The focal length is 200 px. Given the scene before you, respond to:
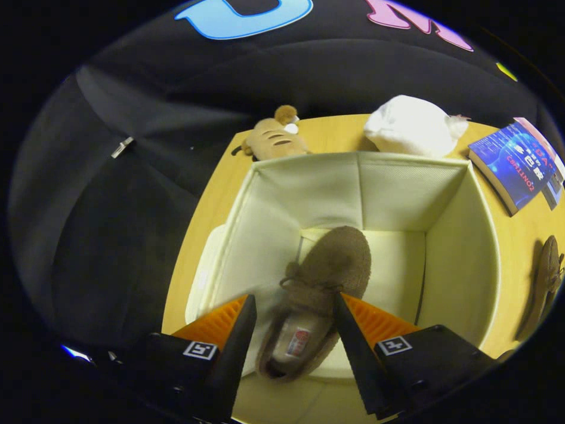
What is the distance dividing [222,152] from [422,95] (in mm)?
729

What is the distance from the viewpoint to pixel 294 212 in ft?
0.789

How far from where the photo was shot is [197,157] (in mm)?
740

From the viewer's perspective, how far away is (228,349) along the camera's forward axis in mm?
68

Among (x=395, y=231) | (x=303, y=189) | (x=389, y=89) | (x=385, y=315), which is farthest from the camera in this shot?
(x=389, y=89)

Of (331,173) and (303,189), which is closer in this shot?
(331,173)

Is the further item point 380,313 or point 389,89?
point 389,89

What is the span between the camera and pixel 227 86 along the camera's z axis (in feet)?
1.461

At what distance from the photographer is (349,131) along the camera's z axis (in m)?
0.393

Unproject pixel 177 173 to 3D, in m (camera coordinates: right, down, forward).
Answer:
(-0.463, -0.198, 0.760)

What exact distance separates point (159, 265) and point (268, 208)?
0.700m

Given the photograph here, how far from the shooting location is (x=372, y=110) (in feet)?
1.442

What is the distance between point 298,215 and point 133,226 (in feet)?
2.273

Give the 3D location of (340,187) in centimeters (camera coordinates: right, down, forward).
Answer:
(5.5, -2.7, 17.9)

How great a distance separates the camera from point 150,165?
67.5cm

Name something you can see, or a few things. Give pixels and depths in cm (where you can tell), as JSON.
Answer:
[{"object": "brown slipper-type shoe", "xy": [320, 291]}, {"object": "wooden counter", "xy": [527, 236]}, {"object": "blue-covered book", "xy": [516, 162]}, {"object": "open storage box", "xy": [462, 236]}, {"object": "tan striped plush toy", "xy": [274, 137], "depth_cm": 38.3}, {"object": "matching brown shoe", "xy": [545, 278]}]

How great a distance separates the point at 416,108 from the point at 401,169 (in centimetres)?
19.5

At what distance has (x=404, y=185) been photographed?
0.149 m
